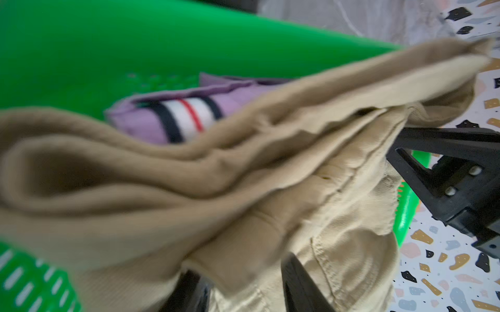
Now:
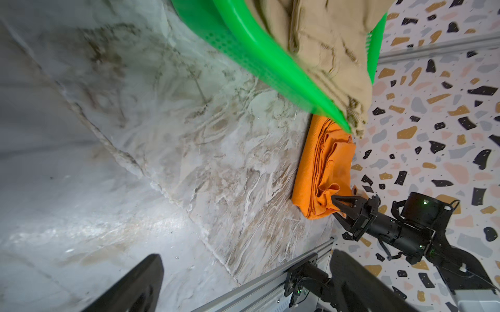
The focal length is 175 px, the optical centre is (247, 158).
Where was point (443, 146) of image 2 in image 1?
out of view
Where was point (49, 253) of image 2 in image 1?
out of view
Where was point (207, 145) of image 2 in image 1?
out of view
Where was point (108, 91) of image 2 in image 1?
out of view
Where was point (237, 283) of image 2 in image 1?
out of view
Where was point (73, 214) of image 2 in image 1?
out of view
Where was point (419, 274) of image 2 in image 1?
out of view
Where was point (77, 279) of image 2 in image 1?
out of view
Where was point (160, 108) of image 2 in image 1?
out of view
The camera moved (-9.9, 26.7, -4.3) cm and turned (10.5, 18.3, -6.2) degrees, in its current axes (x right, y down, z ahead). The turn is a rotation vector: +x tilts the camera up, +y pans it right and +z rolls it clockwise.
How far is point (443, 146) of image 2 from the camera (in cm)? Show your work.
Same point in image 1: out of view, so can't triangulate
Depth by eye ≈ 58.2 cm
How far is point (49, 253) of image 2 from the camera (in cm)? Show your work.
Same point in image 1: out of view, so can't triangulate
Depth by eye ≈ 12.2 cm
